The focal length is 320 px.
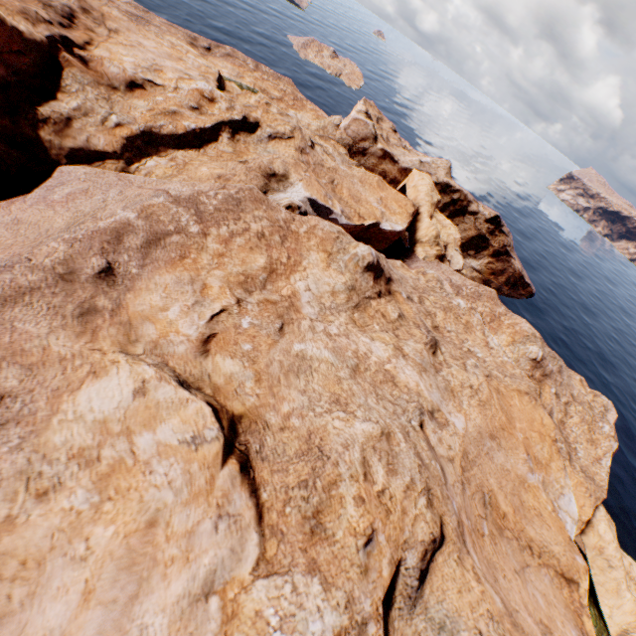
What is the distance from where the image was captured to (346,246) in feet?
90.0

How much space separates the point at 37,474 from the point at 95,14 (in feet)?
147

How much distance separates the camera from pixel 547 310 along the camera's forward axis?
230 feet

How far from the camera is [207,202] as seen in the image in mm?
22594

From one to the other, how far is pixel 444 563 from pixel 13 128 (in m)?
36.1

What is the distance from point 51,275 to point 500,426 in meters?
28.6

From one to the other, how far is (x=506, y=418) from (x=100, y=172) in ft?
116

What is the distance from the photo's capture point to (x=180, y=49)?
131 ft

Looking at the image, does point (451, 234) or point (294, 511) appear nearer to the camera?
point (294, 511)

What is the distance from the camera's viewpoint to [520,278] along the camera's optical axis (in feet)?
217

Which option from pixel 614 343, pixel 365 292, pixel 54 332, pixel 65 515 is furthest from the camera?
pixel 614 343

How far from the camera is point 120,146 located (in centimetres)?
2597

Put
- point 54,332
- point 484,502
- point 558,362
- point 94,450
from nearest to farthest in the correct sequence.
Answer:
point 94,450
point 54,332
point 484,502
point 558,362

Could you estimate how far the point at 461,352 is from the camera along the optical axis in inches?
1074

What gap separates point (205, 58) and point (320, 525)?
60188mm

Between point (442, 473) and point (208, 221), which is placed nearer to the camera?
point (442, 473)

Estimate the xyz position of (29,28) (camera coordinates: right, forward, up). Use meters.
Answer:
(-21.92, 24.14, 21.99)

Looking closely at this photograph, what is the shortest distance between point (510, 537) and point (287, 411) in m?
15.6

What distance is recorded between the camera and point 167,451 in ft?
42.0

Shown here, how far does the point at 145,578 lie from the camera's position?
1056 cm

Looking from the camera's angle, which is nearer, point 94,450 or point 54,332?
point 94,450

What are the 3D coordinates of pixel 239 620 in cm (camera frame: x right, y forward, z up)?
(-271, 1104, -1050)

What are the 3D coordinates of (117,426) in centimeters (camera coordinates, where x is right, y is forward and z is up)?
(-785, 1246, -426)
